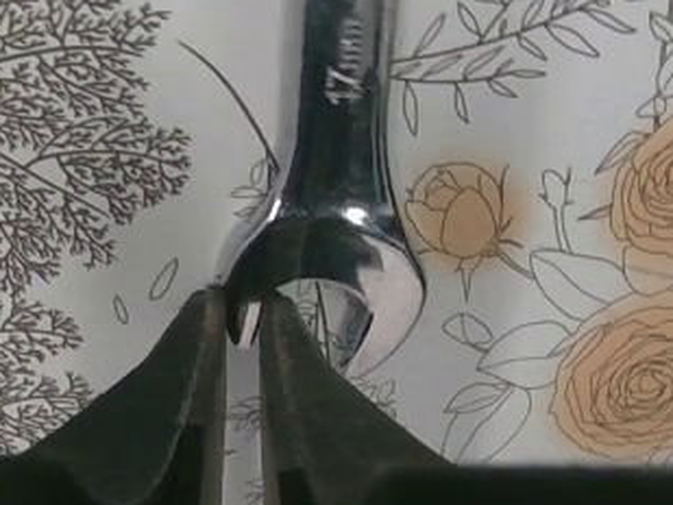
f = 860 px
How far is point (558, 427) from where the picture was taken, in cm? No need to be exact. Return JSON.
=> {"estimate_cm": 18}
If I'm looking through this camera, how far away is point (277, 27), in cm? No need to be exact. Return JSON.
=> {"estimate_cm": 13}
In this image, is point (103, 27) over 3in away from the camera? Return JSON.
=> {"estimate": true}
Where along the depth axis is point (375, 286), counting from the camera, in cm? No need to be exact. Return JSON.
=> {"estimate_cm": 15}
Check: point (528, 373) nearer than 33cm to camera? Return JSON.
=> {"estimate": true}
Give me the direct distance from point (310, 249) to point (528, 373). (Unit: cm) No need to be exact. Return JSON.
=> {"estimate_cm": 5}
